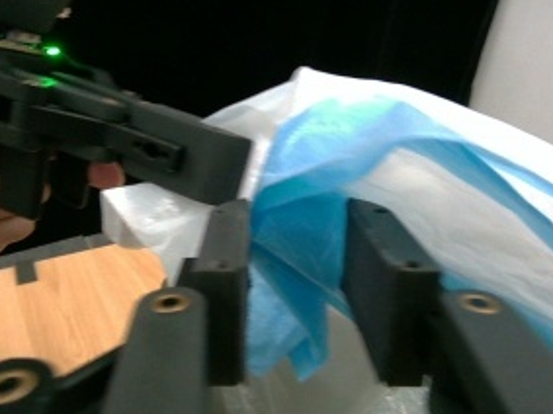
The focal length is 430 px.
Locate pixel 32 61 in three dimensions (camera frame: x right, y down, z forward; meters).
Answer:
(-0.091, -0.054, 0.154)

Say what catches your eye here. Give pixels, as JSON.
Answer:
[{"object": "soft blue hem", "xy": [288, 270]}]

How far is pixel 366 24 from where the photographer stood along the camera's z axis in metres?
1.49

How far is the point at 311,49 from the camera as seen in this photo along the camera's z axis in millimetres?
1457

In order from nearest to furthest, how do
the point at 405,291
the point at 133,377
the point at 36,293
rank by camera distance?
the point at 133,377, the point at 405,291, the point at 36,293

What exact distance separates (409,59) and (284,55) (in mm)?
471

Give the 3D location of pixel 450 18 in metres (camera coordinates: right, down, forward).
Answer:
(0.597, -0.650, 1.484)

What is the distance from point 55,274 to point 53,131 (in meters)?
0.42

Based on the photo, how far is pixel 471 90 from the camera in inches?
72.71

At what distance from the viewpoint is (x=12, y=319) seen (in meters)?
0.42

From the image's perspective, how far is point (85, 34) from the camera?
103.6 centimetres

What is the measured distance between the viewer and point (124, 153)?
0.14 metres

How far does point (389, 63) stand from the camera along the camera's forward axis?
1548 millimetres

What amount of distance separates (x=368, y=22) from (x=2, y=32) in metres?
1.51

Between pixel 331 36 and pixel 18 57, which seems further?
pixel 331 36

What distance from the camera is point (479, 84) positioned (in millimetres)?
1818

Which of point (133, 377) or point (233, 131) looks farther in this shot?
point (233, 131)

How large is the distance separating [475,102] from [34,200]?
1.99 metres
